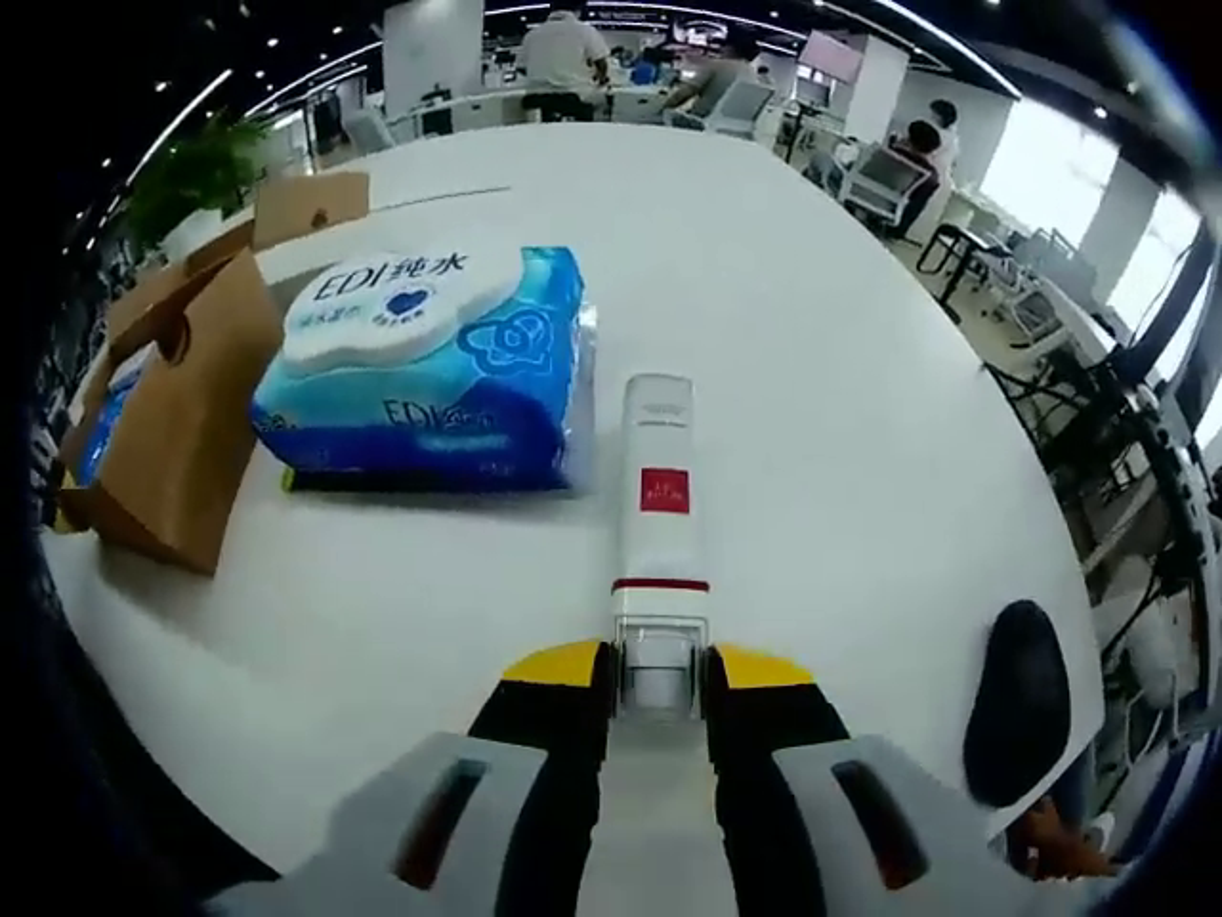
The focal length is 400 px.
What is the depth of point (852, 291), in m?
0.286
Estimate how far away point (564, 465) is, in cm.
14.5
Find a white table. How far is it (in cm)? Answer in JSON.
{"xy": [821, 323], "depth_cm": 24.8}
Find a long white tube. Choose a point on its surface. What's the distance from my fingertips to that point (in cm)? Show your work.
Where the fingertips would meet: pixel (675, 631), depth ≈ 12.8 cm
Long white tube: pixel (655, 493), depth ≈ 12.6 cm
Forward = object depth - fingertip depth = 12.6 - 12.8 = -0.2 cm
Right of the fingertips ≈ -0.7 cm
Down from the fingertips ≈ -4.7 cm
Total distance = √(forward² + right² + down²) = √((-0.2)² + (-0.7)² + (-4.7)²) = 4.8 cm
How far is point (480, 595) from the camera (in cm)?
13.3
